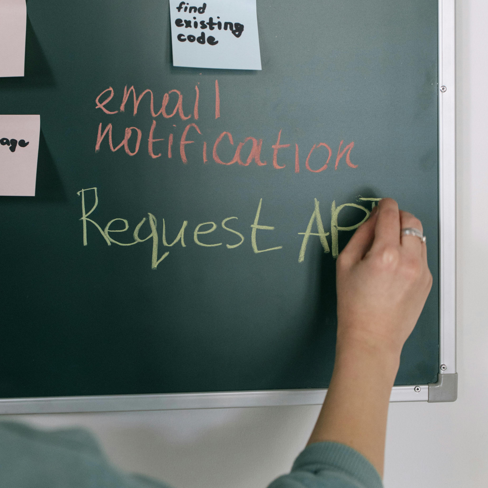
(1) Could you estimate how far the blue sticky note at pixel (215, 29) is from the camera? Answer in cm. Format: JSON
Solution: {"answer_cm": 61.2}
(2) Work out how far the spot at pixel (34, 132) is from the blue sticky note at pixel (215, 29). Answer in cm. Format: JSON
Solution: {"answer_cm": 21.7}
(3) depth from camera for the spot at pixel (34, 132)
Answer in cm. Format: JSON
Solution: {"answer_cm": 62.0}
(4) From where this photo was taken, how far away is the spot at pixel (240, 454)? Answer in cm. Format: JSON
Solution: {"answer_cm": 66.6}
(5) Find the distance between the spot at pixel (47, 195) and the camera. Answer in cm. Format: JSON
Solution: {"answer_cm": 62.4}
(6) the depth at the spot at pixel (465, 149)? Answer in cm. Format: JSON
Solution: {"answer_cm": 65.0}
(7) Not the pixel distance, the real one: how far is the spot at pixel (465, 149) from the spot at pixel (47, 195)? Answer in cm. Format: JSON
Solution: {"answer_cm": 45.8}
